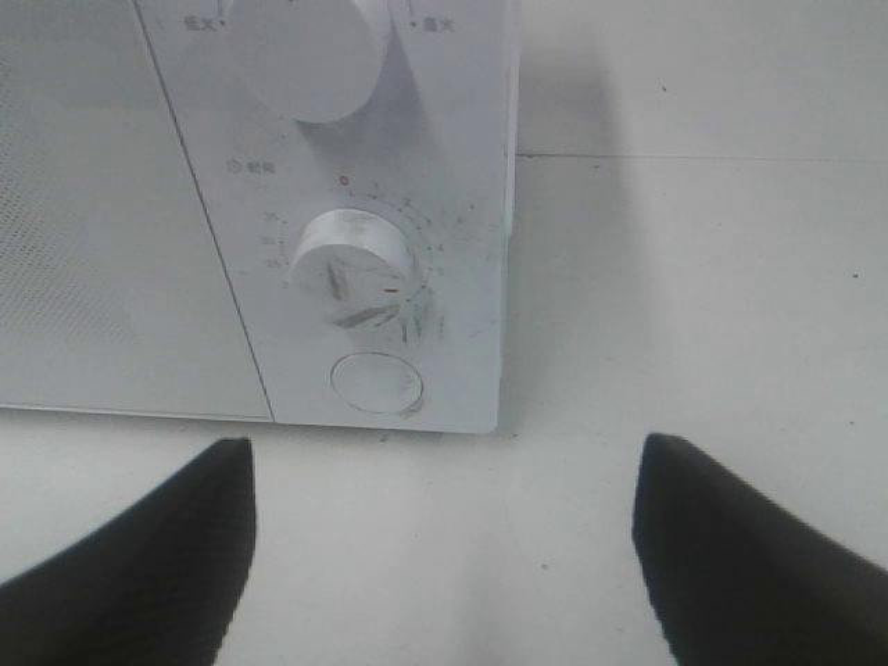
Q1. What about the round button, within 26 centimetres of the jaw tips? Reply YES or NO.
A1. YES

